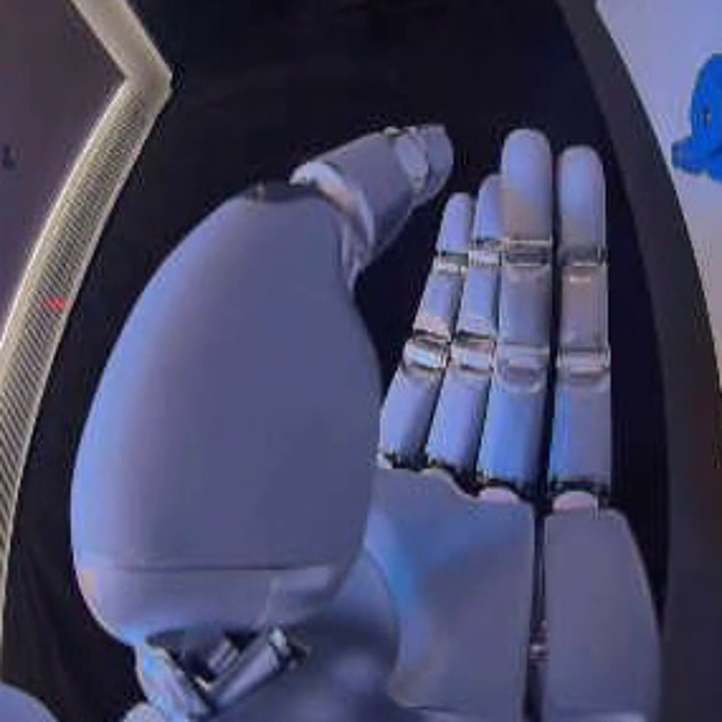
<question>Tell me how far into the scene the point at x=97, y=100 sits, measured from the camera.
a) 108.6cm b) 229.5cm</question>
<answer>a</answer>
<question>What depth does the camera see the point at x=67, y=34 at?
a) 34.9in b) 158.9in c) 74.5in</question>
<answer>a</answer>
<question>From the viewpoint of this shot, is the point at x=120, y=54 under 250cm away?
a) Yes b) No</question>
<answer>a</answer>
